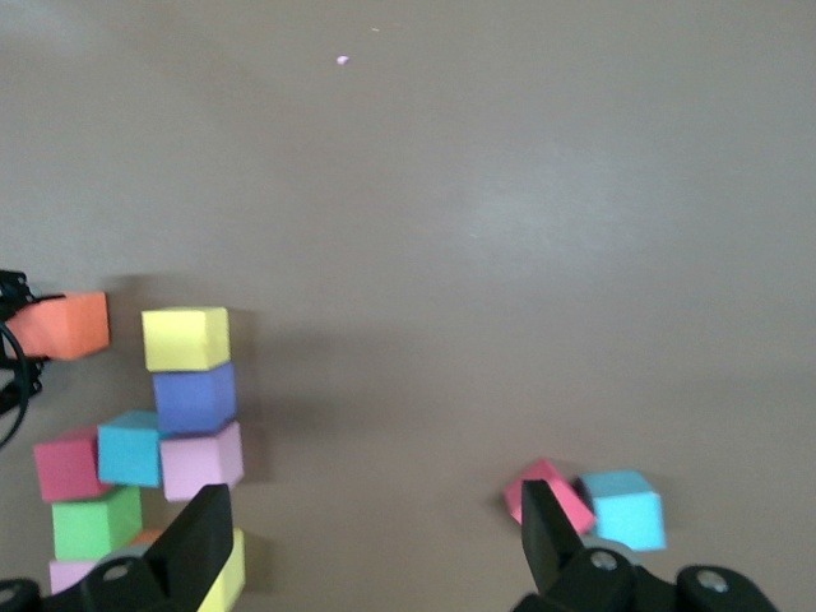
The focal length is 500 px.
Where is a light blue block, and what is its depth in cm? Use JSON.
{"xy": [621, 497], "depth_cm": 49.0}
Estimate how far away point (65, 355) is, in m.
0.475
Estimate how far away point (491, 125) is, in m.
0.517
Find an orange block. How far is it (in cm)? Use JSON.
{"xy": [64, 328], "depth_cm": 47.0}
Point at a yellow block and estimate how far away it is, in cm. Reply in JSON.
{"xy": [185, 338], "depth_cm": 48.0}
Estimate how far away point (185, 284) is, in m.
0.537
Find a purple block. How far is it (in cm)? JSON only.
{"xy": [194, 400], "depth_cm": 48.6}
